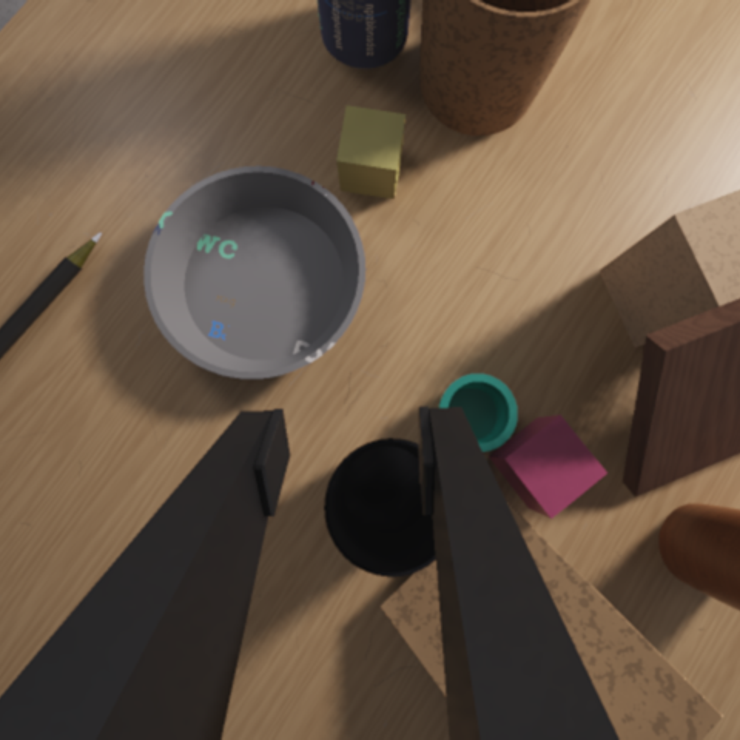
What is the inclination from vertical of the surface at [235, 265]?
90 degrees

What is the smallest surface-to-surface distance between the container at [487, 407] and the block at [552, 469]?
4 millimetres

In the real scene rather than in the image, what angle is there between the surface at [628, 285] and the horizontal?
90 degrees

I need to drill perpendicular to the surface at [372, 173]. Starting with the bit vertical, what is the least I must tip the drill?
88 degrees

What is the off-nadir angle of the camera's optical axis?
8 degrees

